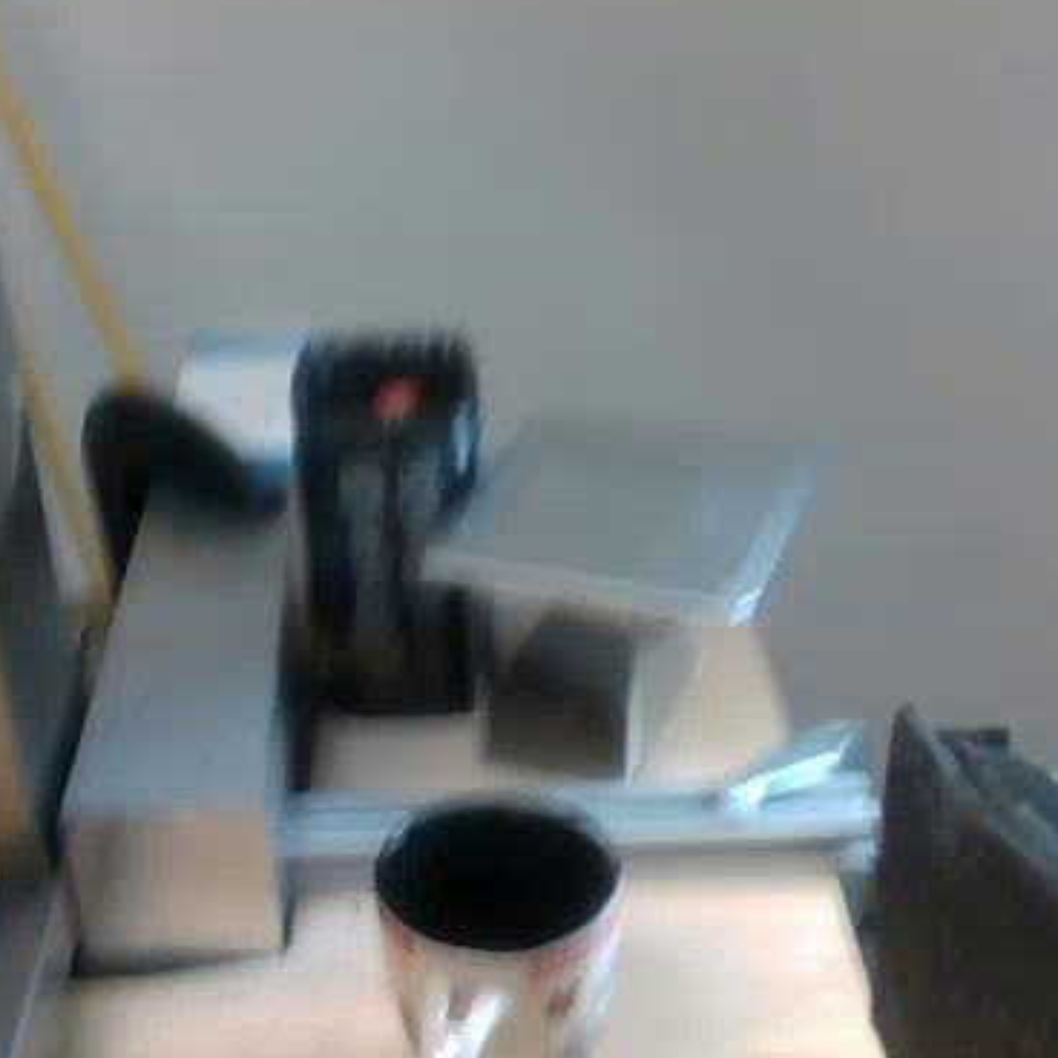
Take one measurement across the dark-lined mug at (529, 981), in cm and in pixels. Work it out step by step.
True size ≈ 7.1 cm
Opposite edges: (389, 981), (610, 981)
Size in the image = 610 - 389 = 221 px
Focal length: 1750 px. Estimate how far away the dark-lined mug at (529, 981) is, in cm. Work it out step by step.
Distance = focal length × true size / size in the image = 1750 × 7.1 / 221 = 56.2 cm
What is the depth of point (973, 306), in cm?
115.9
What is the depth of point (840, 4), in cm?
104.6
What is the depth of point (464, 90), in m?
1.075
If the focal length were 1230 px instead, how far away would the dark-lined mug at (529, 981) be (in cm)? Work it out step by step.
Distance = focal length × true size / size in the image = 1230 × 7.1 / 221 = 39.5 cm
